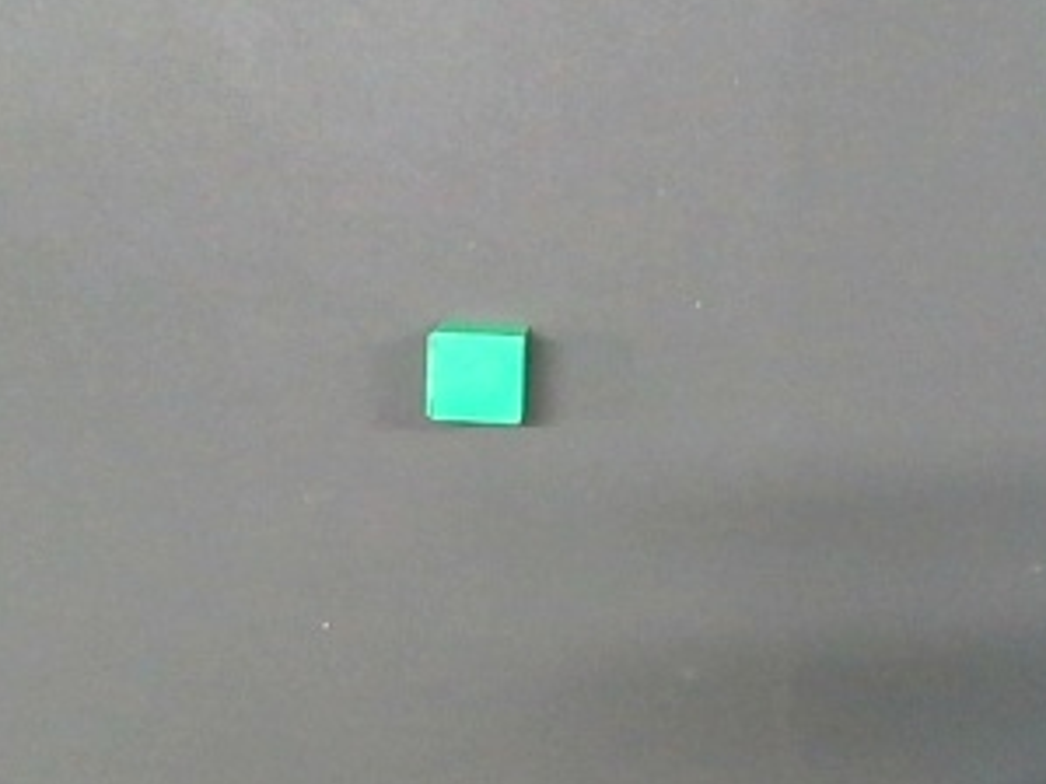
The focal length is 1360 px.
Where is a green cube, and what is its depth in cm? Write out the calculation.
Pixel: (474, 362)
Edges: (428, 374), (526, 374)
Span in the image = 526 - 428 = 98 px
Physical span: about 3.9 cm
Depth = focal length * physical span / span in the image = 1360 * 3.9 / 98 = 54.1 cm
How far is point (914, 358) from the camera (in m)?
0.563
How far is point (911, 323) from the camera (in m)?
0.559
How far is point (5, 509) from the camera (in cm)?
58.1
